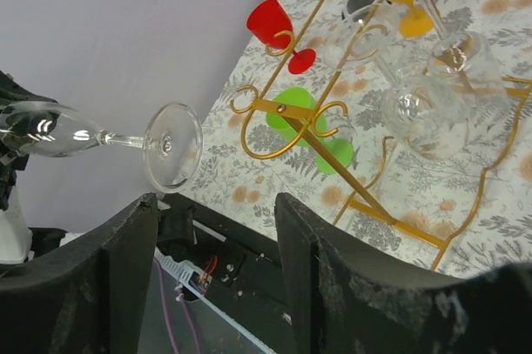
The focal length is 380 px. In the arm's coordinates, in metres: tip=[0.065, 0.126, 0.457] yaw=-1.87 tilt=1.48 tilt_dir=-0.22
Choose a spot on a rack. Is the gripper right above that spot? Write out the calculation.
Rack: at (300, 116)
Spot straight below the gripper: (490, 322)
Error right in the picture ≈ -0.035 m
Error up in the picture ≈ 0.140 m
Picture right, in the arm's axes = (cos(yaw), sin(yaw)) = (cos(-1.87), sin(-1.87)) = (-0.295, -0.956)
Picture up, in the arm's axes = (-sin(yaw), cos(yaw)) = (0.956, -0.295)
Move = error right × picture right + error up × picture up = -0.035 × (-0.295, -0.956) + 0.140 × (0.956, -0.295) = (0.144, -0.008) m
Target = tip + move = (0.065, 0.126) + (0.144, -0.008) = (0.209, 0.118) m
Distance to move = √(0.144² + (-0.008)²) = 0.144 m
Lined up (within 0.02 m)? 0.144 ≥ 0.02, so no
